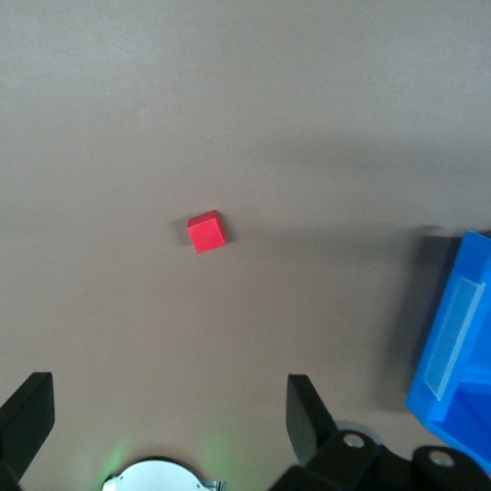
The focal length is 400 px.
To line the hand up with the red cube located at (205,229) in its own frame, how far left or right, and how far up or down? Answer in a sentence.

In gripper coordinates, pointing the fingers straight at the red cube located at (205,229) calls for a shift of 0.8 inches right and 2.4 inches up.

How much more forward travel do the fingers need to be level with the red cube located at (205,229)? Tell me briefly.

11.5 inches in the pointing direction.

